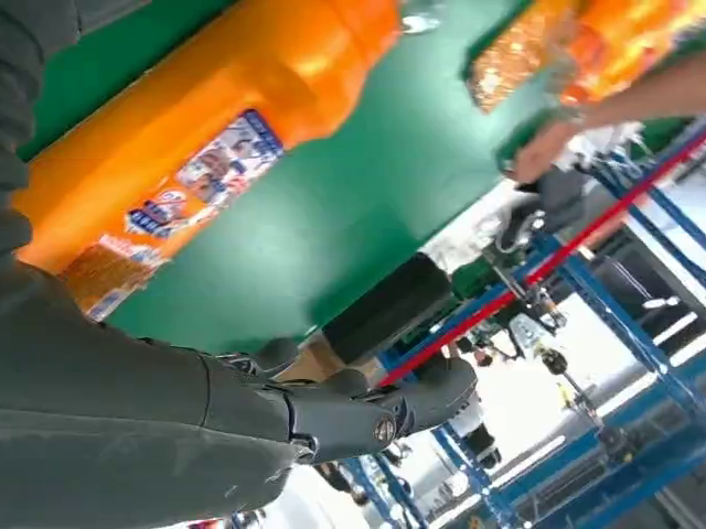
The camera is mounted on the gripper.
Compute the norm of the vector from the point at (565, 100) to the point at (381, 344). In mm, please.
506 millimetres

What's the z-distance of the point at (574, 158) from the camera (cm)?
87 centimetres

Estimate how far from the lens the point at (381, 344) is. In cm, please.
88 centimetres

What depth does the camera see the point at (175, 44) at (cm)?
23 centimetres

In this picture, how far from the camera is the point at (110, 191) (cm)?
22 centimetres

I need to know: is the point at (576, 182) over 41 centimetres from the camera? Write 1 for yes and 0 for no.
1

